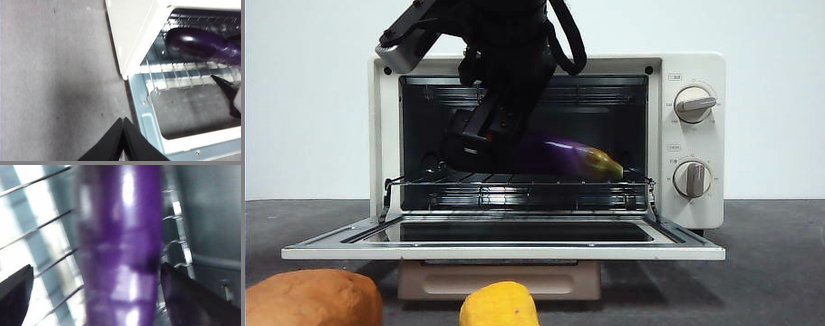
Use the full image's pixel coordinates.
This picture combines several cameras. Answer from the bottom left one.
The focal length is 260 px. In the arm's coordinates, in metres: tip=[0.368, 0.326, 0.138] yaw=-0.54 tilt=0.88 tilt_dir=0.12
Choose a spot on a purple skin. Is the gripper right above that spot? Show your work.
Purple skin: at (118, 228)
Where the gripper would land: (98, 271)
Offset right in the picture ≈ -0.006 m (measured in the arm's xy plane; from this camera angle, the point appears right of the landing spot)
Offset up in the picture ≈ 0.020 m
Picture right, in the arm's axes = (cos(yaw), sin(yaw)) = (cos(-0.54), sin(-0.54)) = (0.858, -0.514)
Picture up, in the arm's axes = (-sin(yaw), cos(yaw)) = (0.514, 0.858)
Move = offset right * picture right + offset up * picture up = -0.006 * (0.858, -0.514) + 0.020 * (0.514, 0.858) = (0.005, 0.020) m
Target = tip + move = (0.368, 0.326) + (0.005, 0.020) = (0.373, 0.346) m
Length of the move = sqrt(0.005^2 + 0.020^2) = 0.021 m
Lined up (within 0.02 m)? 0.021 >= 0.02, so no
